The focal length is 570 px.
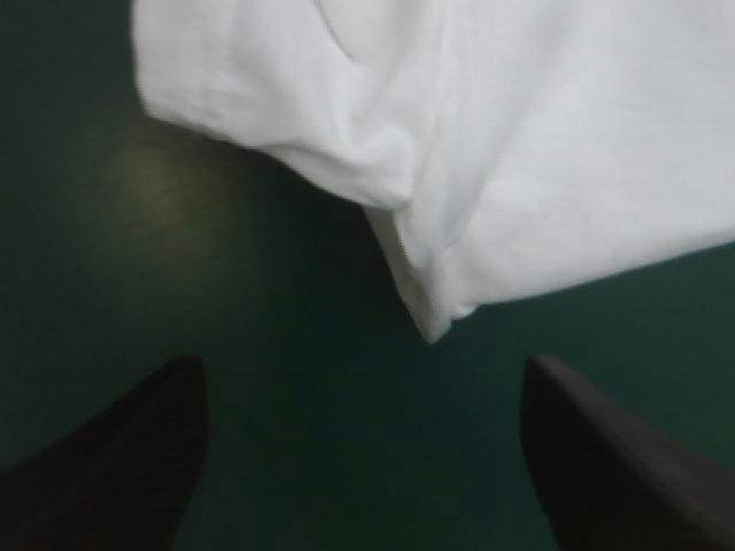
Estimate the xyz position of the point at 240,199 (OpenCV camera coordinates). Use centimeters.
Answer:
(-3.5, -1.4, 16.0)

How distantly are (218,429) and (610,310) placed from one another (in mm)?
126

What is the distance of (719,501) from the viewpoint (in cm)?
6.8

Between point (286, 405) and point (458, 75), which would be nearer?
point (458, 75)

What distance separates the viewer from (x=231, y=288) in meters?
0.169

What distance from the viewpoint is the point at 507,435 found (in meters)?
0.180

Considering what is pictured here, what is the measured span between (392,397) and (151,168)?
0.099 m

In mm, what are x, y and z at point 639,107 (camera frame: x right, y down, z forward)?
(68, -35, 142)

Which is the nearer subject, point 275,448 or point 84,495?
point 84,495

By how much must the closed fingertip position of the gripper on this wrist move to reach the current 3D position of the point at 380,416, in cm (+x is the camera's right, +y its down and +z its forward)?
(0.4, 2.2, 6.0)

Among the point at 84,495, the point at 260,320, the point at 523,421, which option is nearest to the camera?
the point at 84,495

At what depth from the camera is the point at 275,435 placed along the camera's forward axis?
184 millimetres

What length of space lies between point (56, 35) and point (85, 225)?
0.169 ft

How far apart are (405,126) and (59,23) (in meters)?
0.099

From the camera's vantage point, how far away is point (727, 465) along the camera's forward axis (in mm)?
181

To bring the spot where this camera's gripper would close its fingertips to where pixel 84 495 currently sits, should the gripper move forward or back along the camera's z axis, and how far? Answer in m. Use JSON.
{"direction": "back", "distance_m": 0.049}

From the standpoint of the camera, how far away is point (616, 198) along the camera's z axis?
5.85 inches

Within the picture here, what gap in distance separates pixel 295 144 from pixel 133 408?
0.055 meters

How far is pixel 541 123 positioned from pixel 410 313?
0.064 metres

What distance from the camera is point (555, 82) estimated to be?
0.456 feet

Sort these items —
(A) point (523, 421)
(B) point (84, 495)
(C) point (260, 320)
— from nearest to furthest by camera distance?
(B) point (84, 495) < (A) point (523, 421) < (C) point (260, 320)

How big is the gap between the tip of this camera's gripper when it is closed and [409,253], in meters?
0.032

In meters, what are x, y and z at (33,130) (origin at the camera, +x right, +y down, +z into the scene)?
(-0.090, -0.032, 0.157)

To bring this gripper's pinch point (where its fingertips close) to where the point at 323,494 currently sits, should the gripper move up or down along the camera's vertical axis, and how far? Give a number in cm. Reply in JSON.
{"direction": "down", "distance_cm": 5.0}

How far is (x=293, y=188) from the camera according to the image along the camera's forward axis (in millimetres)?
159

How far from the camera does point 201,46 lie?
110 millimetres

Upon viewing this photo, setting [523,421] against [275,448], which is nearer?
[523,421]
